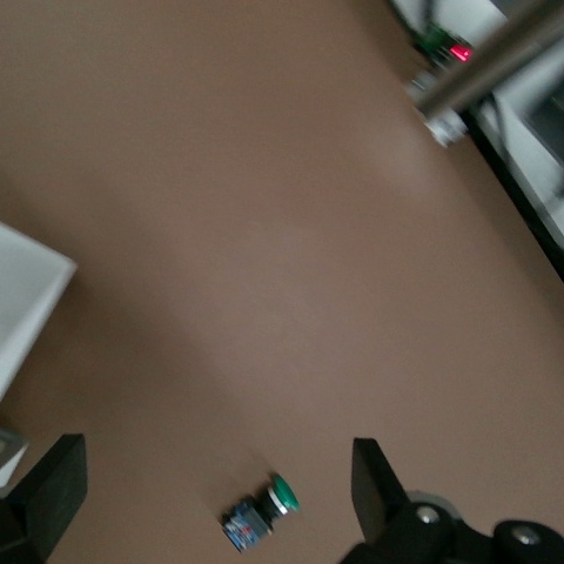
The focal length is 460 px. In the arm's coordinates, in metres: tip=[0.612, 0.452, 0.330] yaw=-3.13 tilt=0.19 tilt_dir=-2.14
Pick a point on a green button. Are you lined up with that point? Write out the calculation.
Green button: pixel (261, 512)
Where the gripper would land: (207, 353)
Offset right in the picture: about 0.054 m
Offset up in the picture: about -0.166 m
Picture right, in the arm's axes = (cos(yaw), sin(yaw)) = (cos(-3.13), sin(-3.13)) = (-1.000, -0.012)
Picture up, in the arm's axes = (-sin(yaw), cos(yaw)) = (0.012, -1.000)
Move = offset right * picture right + offset up * picture up = 0.054 * (-1.000, -0.012) + (-0.166) * (0.012, -1.000) = (-0.056, 0.165) m
Goal = tip + move = (0.612, 0.452) + (-0.056, 0.165) = (0.556, 0.617) m
Distance to move = sqrt((-0.056)^2 + 0.165^2) = 0.174 m
Lined up (within 0.02 m)? 0.174 >= 0.02, so no
